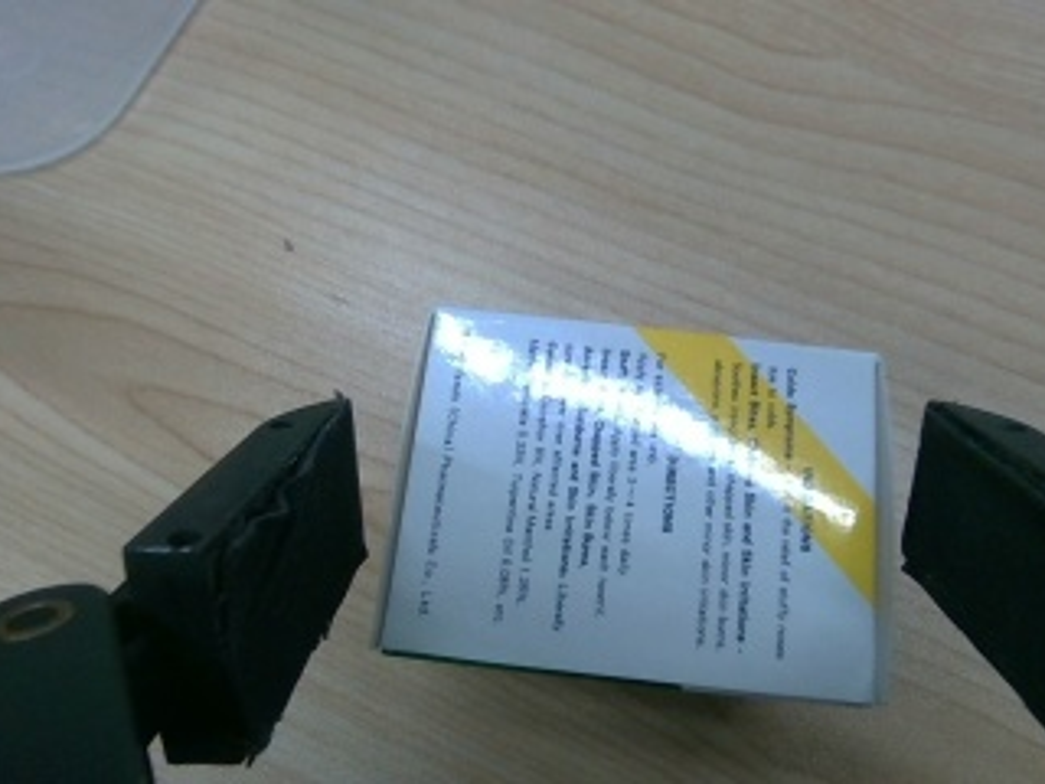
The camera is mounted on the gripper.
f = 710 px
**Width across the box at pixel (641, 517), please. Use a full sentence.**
Side to side, the width of the box at pixel (641, 517) is about 44mm.

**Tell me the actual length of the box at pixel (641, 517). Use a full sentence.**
In real life, the box at pixel (641, 517) is about 62mm long.

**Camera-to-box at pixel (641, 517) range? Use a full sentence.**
The distance from the camera to the box at pixel (641, 517) is 89mm.

